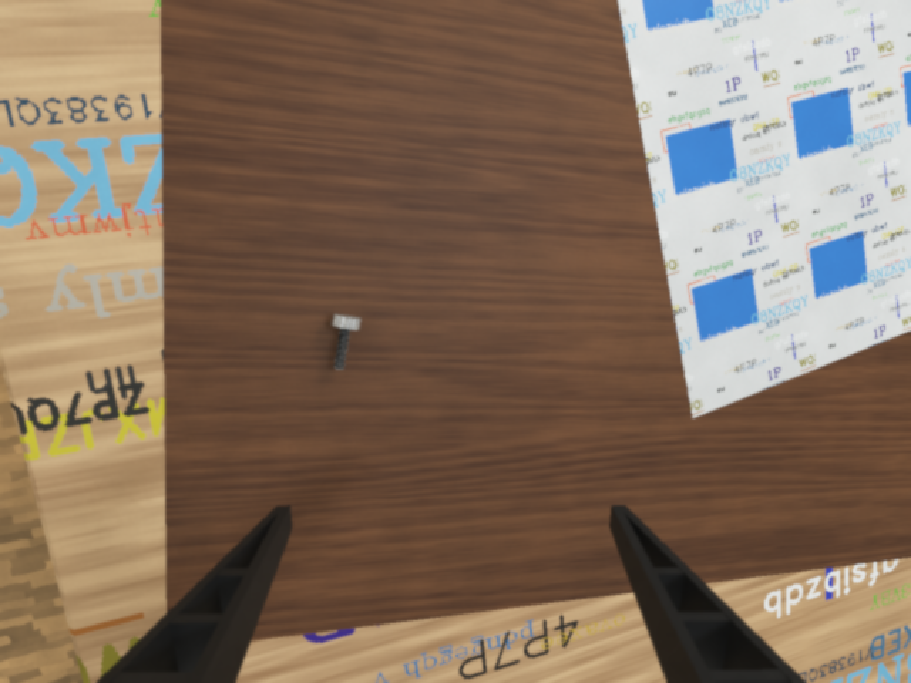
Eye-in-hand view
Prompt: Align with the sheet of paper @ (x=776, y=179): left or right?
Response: Right

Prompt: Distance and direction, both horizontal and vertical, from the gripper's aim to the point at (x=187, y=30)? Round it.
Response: Left: 3 inches, then up: 4 inches

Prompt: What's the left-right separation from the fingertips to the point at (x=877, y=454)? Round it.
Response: Right: 8 inches

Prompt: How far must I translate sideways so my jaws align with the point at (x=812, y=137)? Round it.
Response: Right: 6 inches

